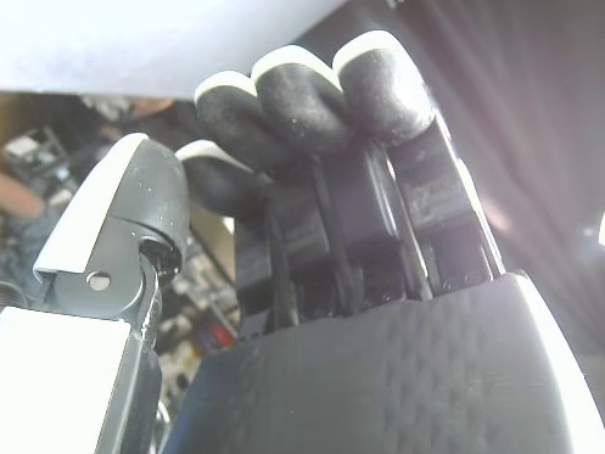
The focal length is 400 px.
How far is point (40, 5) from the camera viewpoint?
27.8 centimetres

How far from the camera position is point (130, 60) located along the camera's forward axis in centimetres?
44.0

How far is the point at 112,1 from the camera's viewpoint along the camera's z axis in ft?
1.07

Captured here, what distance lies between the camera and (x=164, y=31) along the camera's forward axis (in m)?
0.43

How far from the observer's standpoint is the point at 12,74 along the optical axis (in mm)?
326

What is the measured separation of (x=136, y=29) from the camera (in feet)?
1.28

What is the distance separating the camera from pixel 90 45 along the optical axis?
14.32 inches

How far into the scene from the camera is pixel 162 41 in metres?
0.45

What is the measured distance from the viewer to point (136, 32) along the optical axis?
1.291ft
